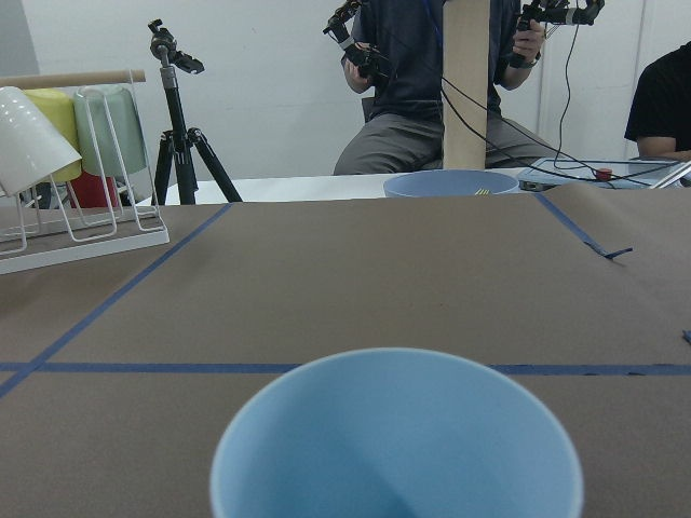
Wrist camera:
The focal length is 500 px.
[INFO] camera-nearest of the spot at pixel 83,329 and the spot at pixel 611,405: The spot at pixel 611,405
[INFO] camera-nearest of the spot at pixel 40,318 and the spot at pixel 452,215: The spot at pixel 40,318
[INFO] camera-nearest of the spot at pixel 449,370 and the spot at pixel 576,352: The spot at pixel 449,370
